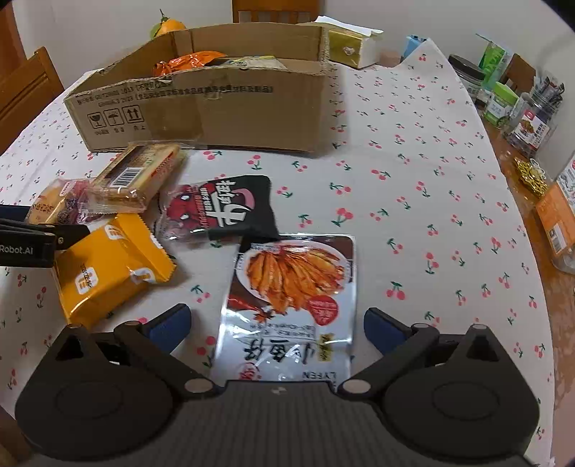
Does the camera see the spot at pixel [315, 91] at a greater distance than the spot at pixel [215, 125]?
no
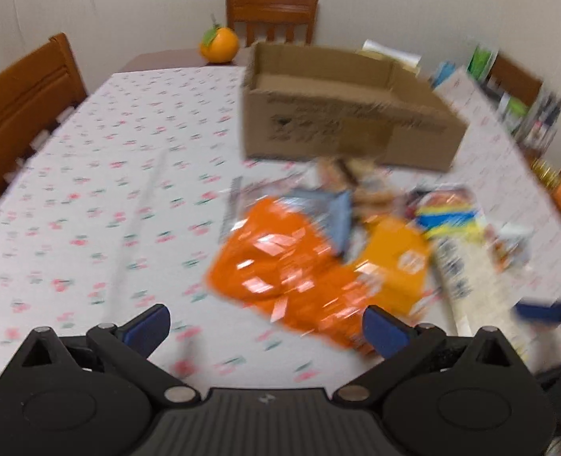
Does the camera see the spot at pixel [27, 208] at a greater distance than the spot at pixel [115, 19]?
no
